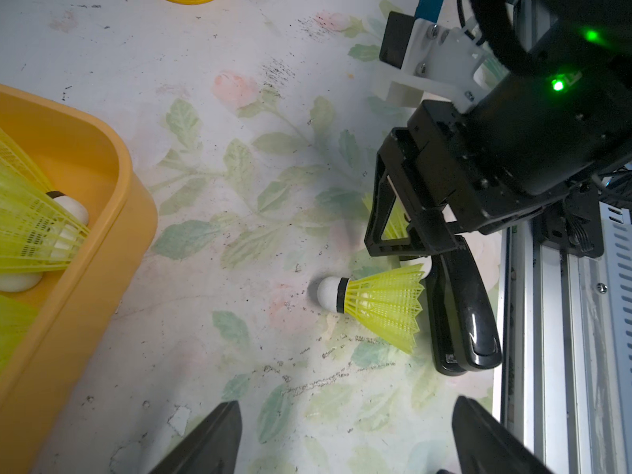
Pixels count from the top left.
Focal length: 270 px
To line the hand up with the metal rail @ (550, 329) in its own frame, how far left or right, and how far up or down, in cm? 18.8 to the right / 8.0 down
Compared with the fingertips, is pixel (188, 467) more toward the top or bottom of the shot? bottom
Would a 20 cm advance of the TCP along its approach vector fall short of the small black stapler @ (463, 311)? no
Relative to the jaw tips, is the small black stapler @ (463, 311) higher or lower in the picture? higher
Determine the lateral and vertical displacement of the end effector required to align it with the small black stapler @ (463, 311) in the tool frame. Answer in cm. 8.5 to the right / 3.4 down
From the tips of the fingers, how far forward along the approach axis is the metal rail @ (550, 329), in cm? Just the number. 12.6
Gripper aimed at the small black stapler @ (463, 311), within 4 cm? no
